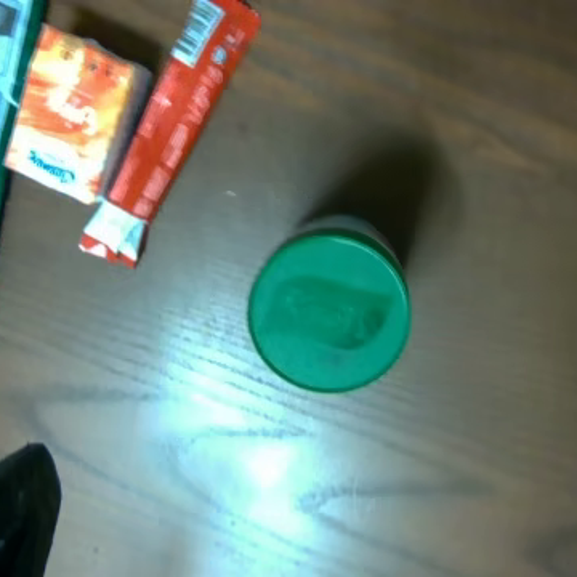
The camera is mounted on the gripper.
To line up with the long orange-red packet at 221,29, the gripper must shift left.
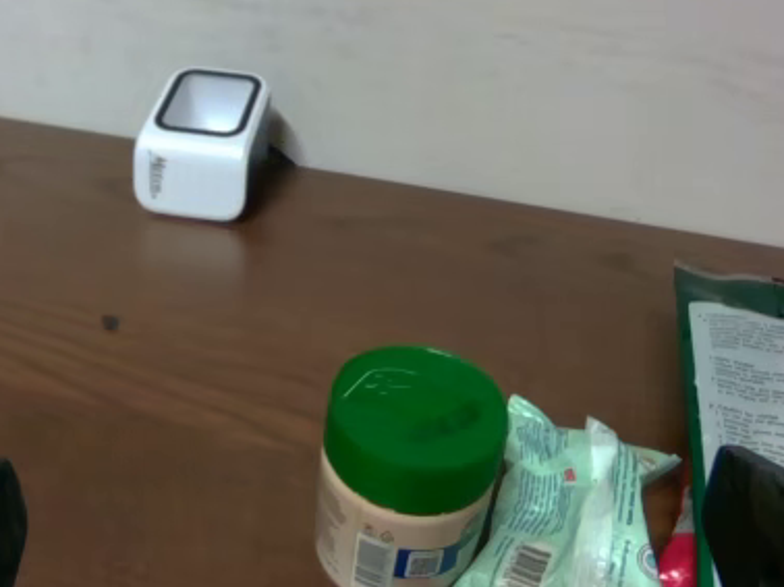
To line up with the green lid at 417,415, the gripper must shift right.
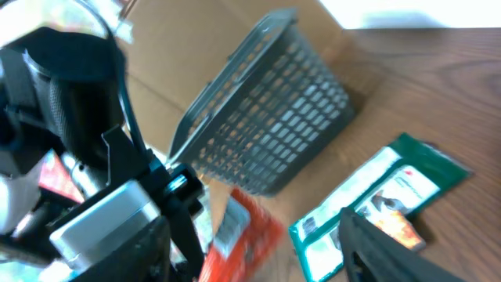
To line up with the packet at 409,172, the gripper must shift right.
